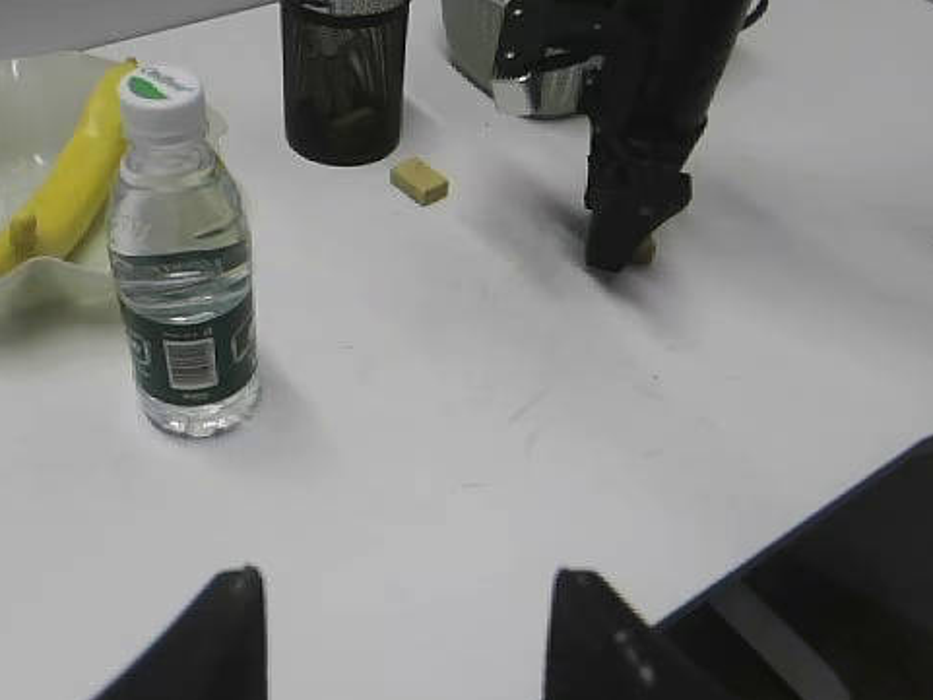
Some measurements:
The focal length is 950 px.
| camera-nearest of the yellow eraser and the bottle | The bottle |
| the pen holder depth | 0.561 m |
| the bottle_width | 0.056 m |
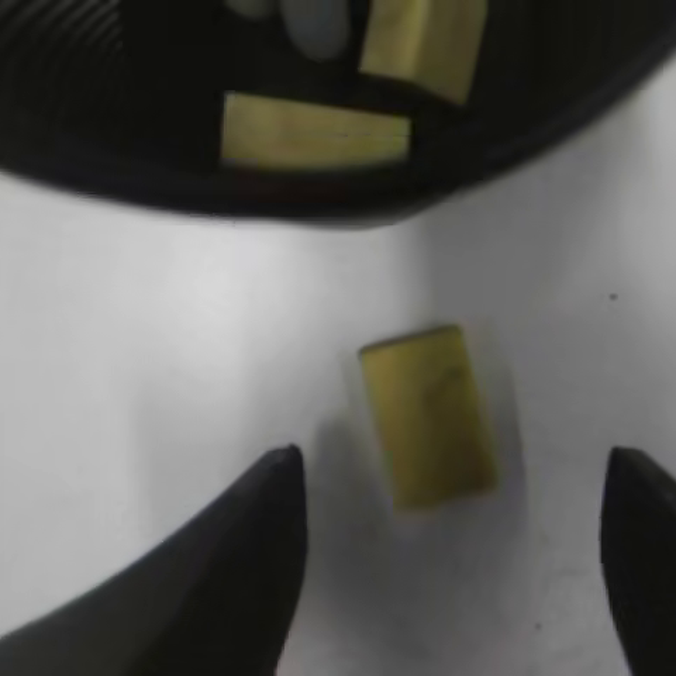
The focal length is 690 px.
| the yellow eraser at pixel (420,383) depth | 0.139 m |
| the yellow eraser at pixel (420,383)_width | 0.022 m |
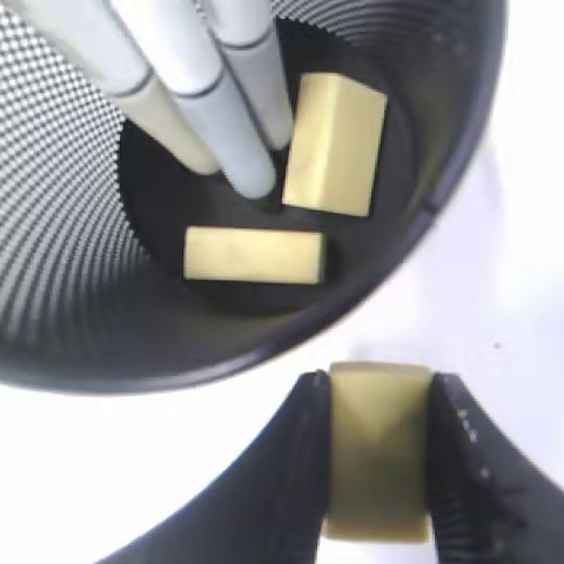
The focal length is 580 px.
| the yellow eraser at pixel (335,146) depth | 0.138 m |
